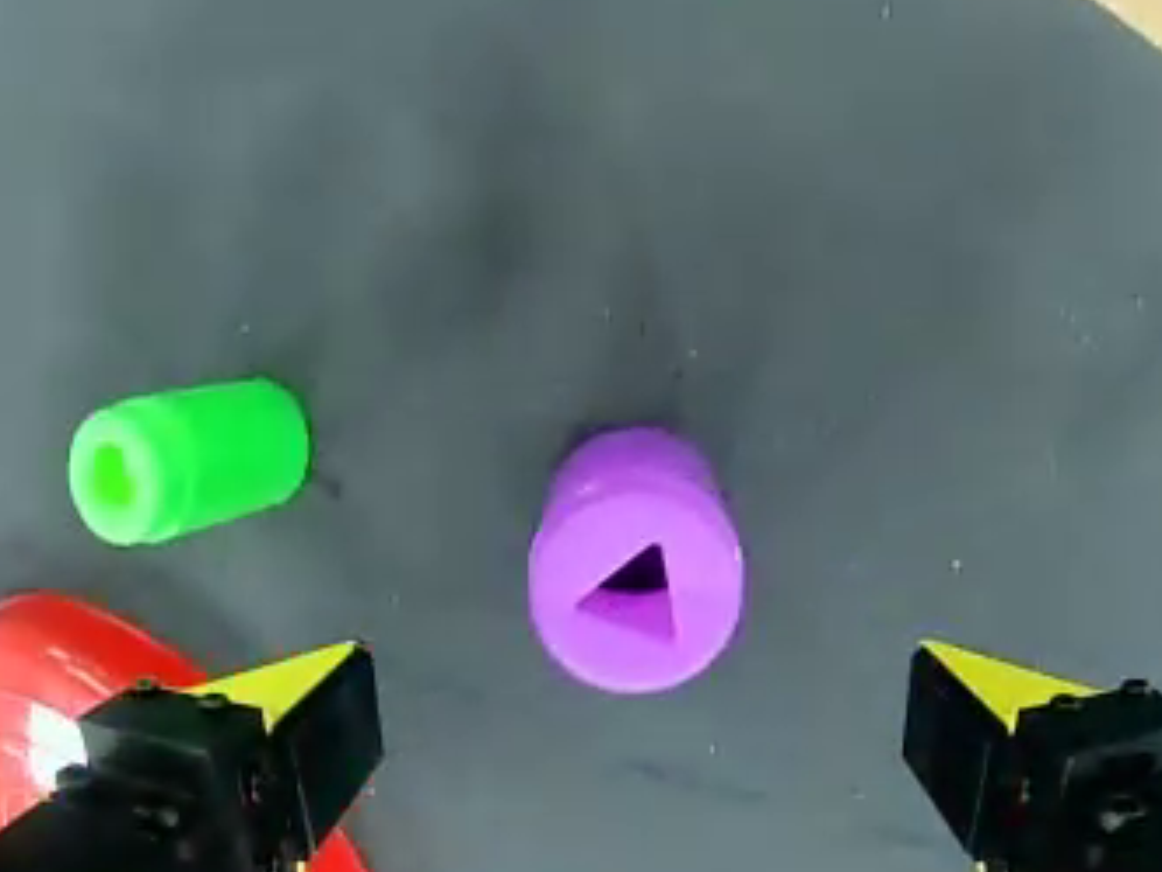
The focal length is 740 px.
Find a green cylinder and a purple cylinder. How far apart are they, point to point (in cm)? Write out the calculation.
Green cylinder: pixel (169, 464), depth ≈ 10.2 cm
Purple cylinder: pixel (635, 551), depth ≈ 10.0 cm
Offset across the image ≈ 7.9 cm
Depth offset = 10.2 − 10.0 = 0.2 cm
Distance = √(offset across the image² + depth offset²) = √(7.9² + 0.2²) = 7.9 cm
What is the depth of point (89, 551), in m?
0.149
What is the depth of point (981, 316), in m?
0.154
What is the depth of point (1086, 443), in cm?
15.6
